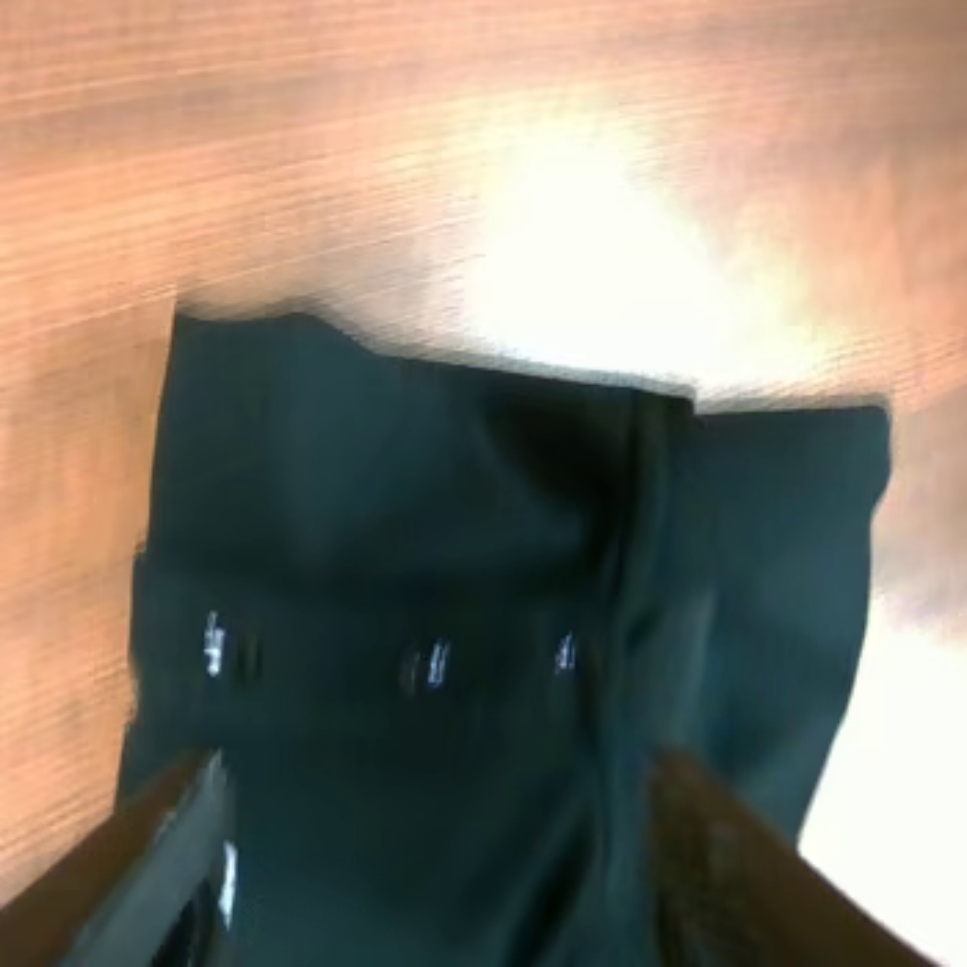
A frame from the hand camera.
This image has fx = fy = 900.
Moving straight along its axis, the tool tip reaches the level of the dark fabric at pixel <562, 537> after 164 millimetres.
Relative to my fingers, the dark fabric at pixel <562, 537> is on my right.
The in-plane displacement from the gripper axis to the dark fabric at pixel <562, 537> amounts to 36 millimetres right and 65 millimetres down.
